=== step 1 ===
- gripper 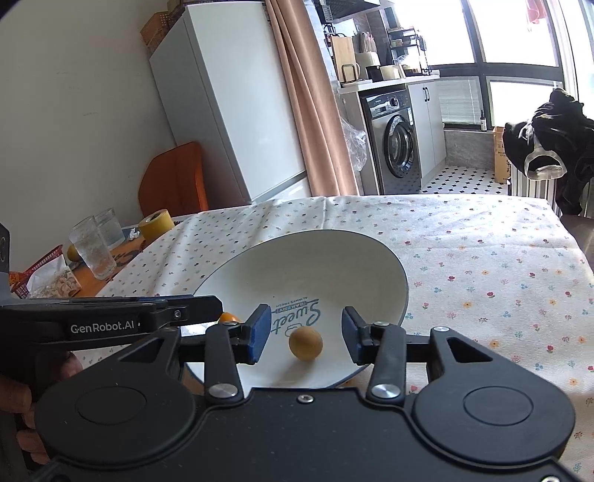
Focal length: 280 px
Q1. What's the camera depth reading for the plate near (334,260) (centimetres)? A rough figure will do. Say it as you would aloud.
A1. twenty-nine centimetres

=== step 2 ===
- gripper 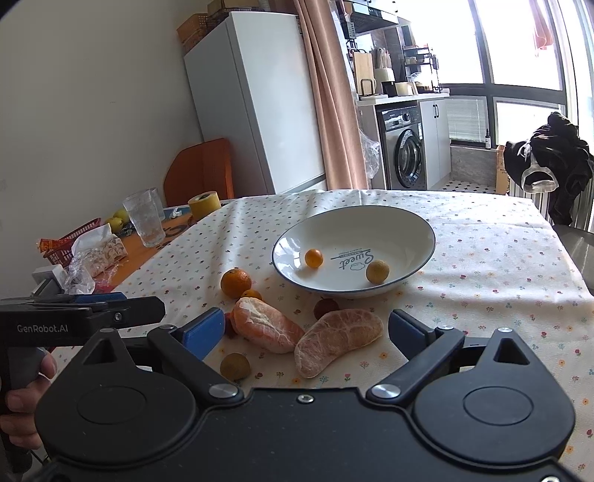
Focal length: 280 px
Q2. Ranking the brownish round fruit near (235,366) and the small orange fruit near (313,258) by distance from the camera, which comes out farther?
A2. the small orange fruit

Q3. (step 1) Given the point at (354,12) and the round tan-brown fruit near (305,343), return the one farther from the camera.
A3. the point at (354,12)

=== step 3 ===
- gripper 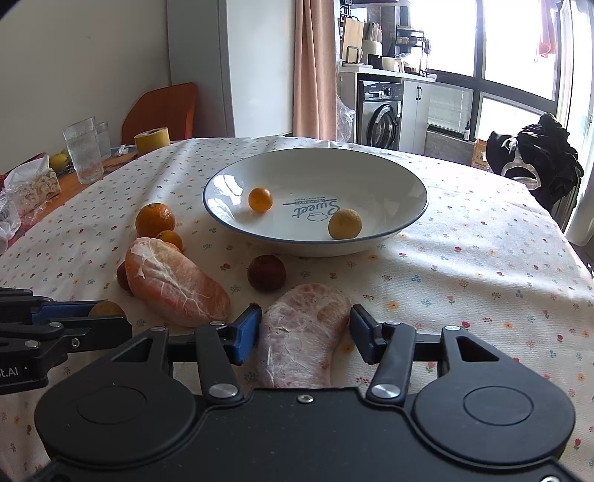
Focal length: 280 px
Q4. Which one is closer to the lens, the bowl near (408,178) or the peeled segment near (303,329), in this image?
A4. the peeled segment

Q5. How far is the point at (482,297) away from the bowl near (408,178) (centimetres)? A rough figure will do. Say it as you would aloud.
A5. fourteen centimetres

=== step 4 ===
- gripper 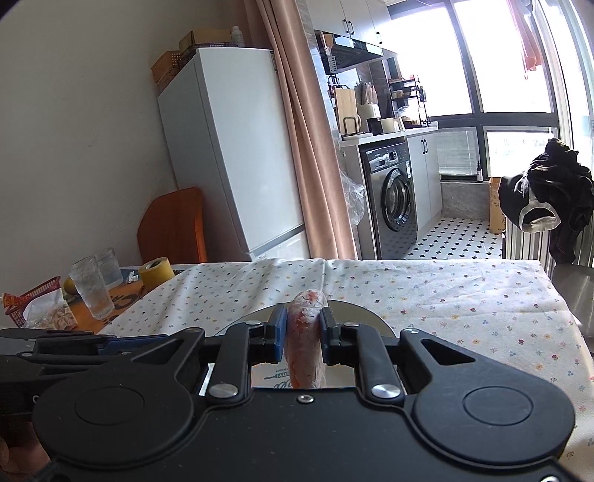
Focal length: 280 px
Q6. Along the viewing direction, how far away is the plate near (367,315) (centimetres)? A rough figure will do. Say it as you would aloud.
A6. twenty-eight centimetres

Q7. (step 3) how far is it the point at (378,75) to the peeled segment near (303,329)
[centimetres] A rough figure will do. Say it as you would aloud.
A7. one hundred eighty-six centimetres

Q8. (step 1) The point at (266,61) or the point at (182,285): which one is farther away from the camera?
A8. the point at (266,61)

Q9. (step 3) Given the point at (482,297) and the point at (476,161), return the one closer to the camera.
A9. the point at (482,297)

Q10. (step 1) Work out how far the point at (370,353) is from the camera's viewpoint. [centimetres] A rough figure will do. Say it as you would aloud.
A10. nine centimetres

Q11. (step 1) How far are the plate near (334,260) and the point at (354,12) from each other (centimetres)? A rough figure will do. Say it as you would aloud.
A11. two hundred forty centimetres

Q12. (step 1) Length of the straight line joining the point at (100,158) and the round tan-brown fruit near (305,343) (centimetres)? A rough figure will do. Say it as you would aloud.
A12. one hundred thirty-seven centimetres

